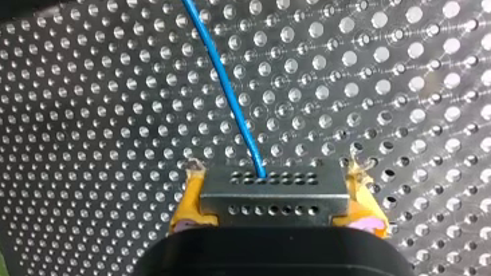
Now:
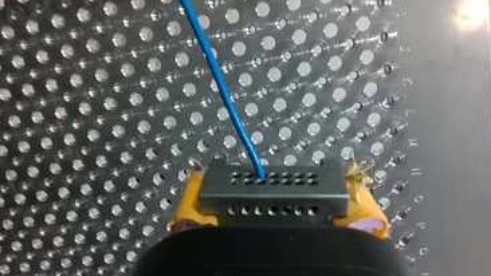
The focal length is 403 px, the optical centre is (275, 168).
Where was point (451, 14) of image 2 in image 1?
out of view
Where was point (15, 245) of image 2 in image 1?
hidden
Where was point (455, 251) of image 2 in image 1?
out of view
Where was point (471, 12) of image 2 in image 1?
out of view
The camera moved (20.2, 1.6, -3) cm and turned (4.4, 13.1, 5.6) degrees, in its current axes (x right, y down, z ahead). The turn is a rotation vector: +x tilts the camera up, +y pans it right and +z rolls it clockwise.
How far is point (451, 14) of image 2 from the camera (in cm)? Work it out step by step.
Match in image 1: out of view, so can't triangulate
Depth by eye ≈ 27.0 cm
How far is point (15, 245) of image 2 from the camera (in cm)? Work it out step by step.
Match in image 1: hidden, so can't triangulate
Depth by eye ≈ 34.9 cm
